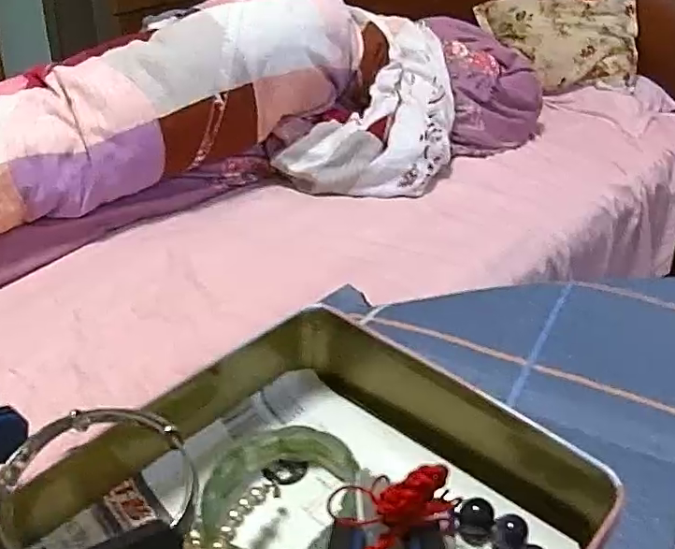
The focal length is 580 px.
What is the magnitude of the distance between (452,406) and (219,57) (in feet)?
2.420

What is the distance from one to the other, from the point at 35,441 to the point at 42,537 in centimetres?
4.2

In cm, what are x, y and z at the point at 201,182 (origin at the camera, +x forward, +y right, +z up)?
(88.8, -21.4, 15.0)

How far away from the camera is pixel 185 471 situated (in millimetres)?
210

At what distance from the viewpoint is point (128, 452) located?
0.193 metres

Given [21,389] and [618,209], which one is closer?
[21,389]

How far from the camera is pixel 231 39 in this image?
809 millimetres

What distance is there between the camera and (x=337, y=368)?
25.4 cm

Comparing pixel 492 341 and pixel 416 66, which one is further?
pixel 416 66

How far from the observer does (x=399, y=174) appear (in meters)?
0.859

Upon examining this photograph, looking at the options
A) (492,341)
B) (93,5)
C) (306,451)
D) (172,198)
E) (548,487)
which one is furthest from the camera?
(93,5)

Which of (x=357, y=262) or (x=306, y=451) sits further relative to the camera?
(x=357, y=262)

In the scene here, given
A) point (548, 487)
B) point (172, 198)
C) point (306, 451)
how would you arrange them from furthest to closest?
point (172, 198), point (306, 451), point (548, 487)

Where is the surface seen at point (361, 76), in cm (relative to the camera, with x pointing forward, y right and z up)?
(97.4, 3.7, 35.3)

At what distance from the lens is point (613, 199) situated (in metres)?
0.900

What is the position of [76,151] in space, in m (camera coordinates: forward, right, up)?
(0.756, -0.372, 0.191)

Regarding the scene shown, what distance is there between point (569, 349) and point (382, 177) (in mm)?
612

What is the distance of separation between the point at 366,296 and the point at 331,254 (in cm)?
14.8

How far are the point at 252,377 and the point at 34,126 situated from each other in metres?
0.718

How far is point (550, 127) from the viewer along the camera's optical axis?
119.6 cm

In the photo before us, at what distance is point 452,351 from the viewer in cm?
28.2

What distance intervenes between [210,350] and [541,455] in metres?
0.417

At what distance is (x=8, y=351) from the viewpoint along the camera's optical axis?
586 mm
